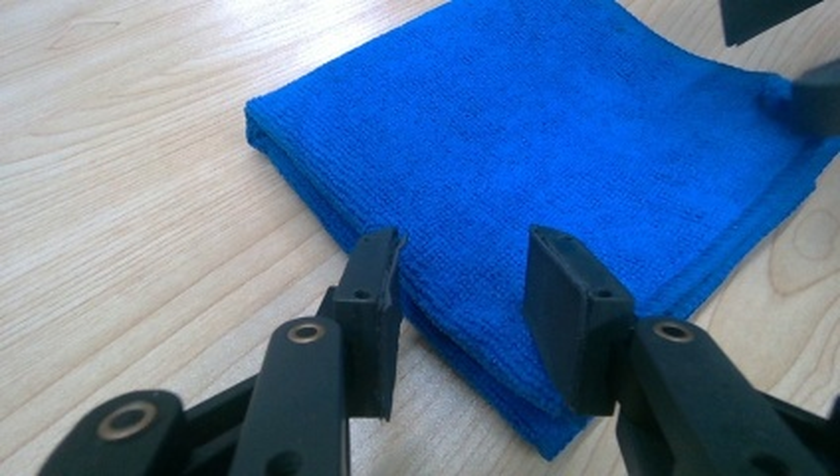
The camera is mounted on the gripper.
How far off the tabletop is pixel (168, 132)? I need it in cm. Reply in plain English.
Its height is 0.0 centimetres.
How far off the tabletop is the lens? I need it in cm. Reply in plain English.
It's 12.3 centimetres up.
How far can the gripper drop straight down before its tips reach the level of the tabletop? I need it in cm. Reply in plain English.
I'd estimate 2.3 centimetres.
